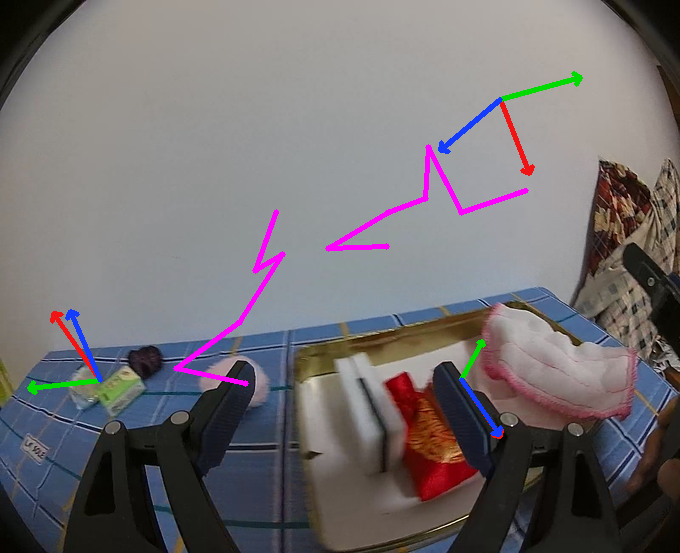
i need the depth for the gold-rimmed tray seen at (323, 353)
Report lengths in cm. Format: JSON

{"estimate_cm": 27.2}

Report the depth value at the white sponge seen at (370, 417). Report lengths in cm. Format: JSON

{"estimate_cm": 16.1}

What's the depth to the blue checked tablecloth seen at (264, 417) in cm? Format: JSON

{"estimate_cm": 23.8}

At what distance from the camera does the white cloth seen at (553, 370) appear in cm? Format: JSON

{"estimate_cm": 17.7}

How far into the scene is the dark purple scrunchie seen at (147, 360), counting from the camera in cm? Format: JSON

{"estimate_cm": 29.4}

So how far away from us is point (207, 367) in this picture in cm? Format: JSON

{"estimate_cm": 31.8}

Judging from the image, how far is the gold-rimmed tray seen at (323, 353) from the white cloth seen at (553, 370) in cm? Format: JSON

{"estimate_cm": 23.8}

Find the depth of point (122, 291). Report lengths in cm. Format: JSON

{"estimate_cm": 32.6}

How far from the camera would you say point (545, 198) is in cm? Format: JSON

{"estimate_cm": 36.2}

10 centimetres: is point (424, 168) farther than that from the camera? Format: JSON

{"estimate": true}

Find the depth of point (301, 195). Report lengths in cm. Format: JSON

{"estimate_cm": 31.9}

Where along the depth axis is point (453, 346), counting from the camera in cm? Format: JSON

{"estimate_cm": 30.1}

